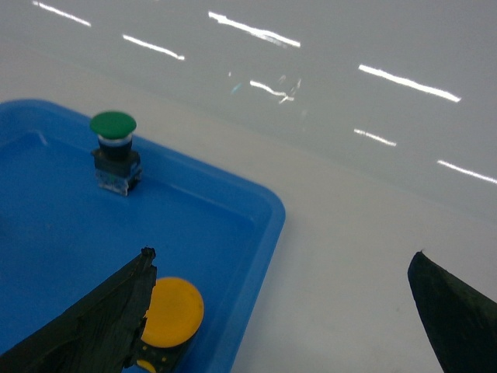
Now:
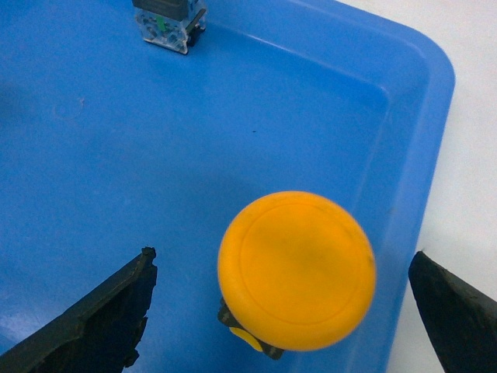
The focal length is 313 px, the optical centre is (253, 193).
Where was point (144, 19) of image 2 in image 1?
[101, 174]
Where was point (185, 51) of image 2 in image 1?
[126, 194]
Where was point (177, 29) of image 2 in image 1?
[122, 182]
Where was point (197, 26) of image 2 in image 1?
[136, 178]
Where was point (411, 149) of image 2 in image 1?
[256, 256]
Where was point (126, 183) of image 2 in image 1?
[77, 281]
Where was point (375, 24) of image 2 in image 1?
[243, 183]
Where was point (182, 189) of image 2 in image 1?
hidden
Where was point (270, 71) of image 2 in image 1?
[182, 207]
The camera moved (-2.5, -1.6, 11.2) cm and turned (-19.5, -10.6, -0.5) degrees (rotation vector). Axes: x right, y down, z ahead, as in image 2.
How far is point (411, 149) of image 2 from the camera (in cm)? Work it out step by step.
In image 1: (256, 256)
Lens distortion: small
Corrected for the turn = (256, 256) rotated by (19.5, 10.6, 0.5) degrees = (315, 148)
Disparity in x = 315 - 411 = -96 px
Pixels from centre = 315 - 253 = 62 px
Depth = (focal length · move right - pixels from centre · move ahead) / disparity = (313 · (-2.5) - 62 · 11.2) / (-96) = (-782.5 - 694.4) / (-96) = -1476.9 / (-96) = 15.4 cm
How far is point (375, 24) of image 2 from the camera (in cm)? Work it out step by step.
In image 1: (243, 183)
Lens distortion: small
Corrected for the turn = (243, 183) rotated by (19.5, 10.6, 0.5) degrees = (304, 70)
Disparity in x = 304 - 375 = -71 px
Pixels from centre = 304 - 253 = 51 px
Depth = (focal length · move right - pixels from centre · move ahead) / disparity = (313 · (-2.5) - 51 · 11.2) / (-71) = (-782.5 - 571.2) / (-71) = -1353.7 / (-71) = 19.1 cm
